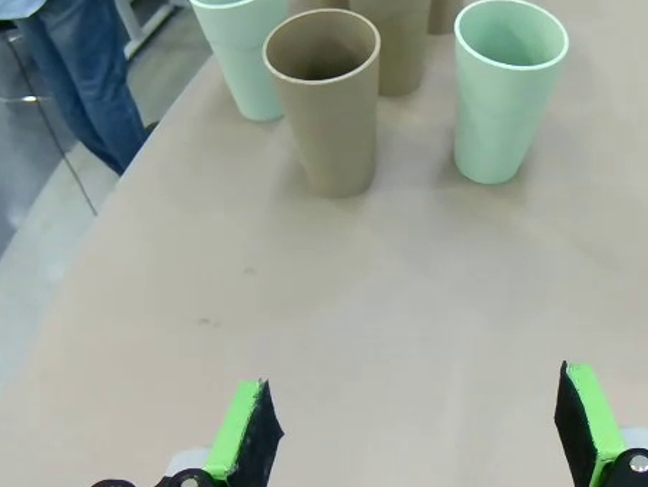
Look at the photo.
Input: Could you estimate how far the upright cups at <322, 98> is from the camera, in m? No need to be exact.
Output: 0.40 meters.
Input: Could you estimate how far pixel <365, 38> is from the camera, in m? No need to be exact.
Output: 0.43 meters.
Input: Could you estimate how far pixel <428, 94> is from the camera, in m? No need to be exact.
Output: 0.61 meters.
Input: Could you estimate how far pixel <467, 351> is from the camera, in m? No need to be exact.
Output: 0.44 meters.
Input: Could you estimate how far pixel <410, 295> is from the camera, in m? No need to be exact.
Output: 0.47 meters.
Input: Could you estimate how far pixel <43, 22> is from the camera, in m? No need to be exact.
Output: 0.97 meters.
